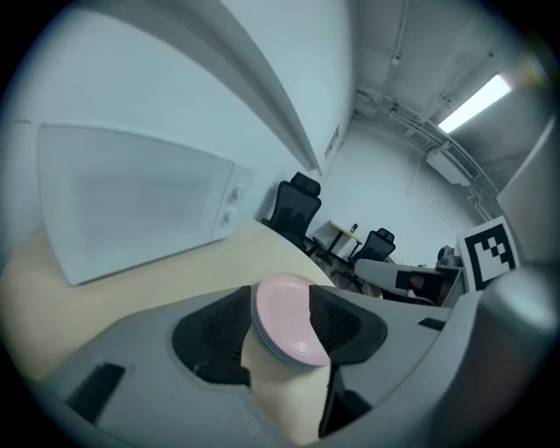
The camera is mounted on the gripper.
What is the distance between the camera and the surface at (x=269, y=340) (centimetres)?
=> approximately 19.5 cm
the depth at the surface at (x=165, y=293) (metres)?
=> approximately 0.189 m
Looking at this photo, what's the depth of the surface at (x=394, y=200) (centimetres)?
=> approximately 219.8 cm
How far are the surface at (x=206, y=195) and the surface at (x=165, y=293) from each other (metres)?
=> approximately 0.224 m
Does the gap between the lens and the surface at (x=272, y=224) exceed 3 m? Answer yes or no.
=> no
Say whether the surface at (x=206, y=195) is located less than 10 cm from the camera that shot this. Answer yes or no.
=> no
